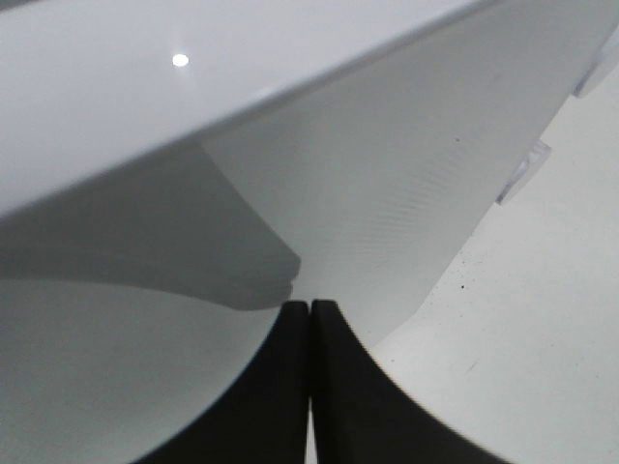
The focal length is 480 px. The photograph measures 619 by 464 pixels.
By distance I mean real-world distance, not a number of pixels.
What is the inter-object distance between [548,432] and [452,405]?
0.058 m

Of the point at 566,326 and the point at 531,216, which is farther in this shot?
the point at 531,216

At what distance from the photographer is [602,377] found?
0.309m

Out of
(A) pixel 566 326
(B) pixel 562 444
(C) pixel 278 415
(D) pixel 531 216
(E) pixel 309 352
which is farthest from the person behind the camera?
(D) pixel 531 216

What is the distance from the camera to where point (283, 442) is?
0.205ft

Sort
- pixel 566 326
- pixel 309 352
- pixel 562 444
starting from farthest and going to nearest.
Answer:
pixel 566 326 > pixel 562 444 > pixel 309 352

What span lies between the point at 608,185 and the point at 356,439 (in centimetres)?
42.4

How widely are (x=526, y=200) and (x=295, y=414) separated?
1.202 ft

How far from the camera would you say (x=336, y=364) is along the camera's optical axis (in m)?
0.086

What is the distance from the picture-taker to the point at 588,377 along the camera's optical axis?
0.308 m

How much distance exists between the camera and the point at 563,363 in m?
0.312

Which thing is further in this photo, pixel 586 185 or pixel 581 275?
pixel 586 185

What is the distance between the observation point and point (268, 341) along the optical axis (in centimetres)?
9.5

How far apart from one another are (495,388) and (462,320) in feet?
0.149

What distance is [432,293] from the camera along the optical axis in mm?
335

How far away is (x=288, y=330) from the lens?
9.9cm

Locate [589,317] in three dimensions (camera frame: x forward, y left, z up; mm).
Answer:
(332, -194, -73)

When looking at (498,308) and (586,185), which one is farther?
(586,185)

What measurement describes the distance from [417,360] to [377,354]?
0.026m

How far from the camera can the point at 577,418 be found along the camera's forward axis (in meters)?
0.293

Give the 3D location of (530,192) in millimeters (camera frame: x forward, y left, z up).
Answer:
(393, -182, 15)

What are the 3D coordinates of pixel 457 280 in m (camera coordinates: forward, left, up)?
(0.341, -0.107, -0.050)

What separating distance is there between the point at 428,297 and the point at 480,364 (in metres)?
0.053
